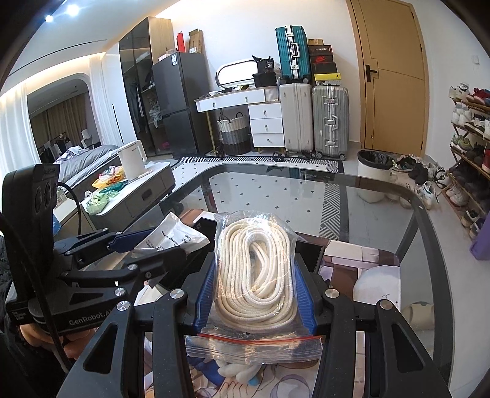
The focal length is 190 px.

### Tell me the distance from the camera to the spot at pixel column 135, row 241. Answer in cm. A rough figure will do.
about 16 centimeters

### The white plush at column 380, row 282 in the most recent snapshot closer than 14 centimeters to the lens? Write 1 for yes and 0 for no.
0

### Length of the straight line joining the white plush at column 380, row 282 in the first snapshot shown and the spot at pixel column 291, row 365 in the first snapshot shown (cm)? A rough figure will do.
about 17 centimeters

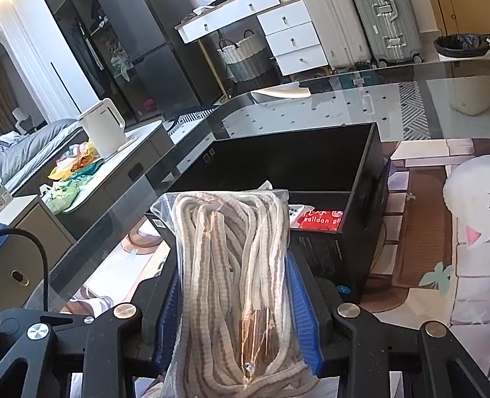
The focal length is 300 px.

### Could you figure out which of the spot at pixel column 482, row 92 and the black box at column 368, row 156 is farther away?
the spot at pixel column 482, row 92

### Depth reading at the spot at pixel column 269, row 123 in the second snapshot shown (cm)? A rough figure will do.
about 52 centimeters

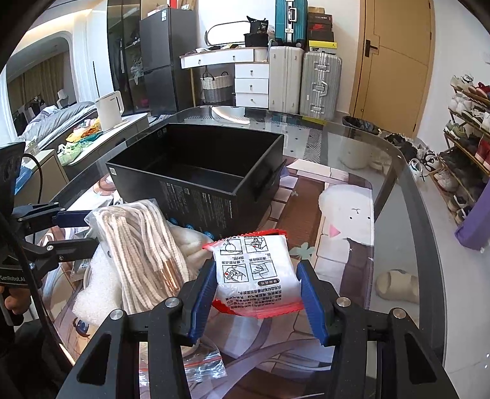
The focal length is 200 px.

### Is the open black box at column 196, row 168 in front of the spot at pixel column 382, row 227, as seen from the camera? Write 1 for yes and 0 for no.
0

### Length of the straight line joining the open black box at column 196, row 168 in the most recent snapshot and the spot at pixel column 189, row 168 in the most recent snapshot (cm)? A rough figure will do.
about 1 centimeter

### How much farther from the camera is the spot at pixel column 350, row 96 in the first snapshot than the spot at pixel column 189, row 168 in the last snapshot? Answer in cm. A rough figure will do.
131 centimeters

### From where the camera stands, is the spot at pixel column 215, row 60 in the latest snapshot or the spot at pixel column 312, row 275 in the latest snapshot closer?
the spot at pixel column 312, row 275 in the latest snapshot

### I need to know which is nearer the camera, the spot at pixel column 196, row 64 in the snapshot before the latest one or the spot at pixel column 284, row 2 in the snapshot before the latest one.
the spot at pixel column 284, row 2 in the snapshot before the latest one

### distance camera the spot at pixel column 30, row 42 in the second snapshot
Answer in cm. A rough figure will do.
about 262 centimeters

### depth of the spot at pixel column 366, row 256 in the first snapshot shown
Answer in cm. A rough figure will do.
about 25 centimeters

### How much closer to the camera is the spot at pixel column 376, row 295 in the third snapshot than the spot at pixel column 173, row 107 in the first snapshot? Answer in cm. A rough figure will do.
180 centimeters

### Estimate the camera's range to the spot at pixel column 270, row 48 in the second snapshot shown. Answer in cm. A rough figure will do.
about 202 centimeters

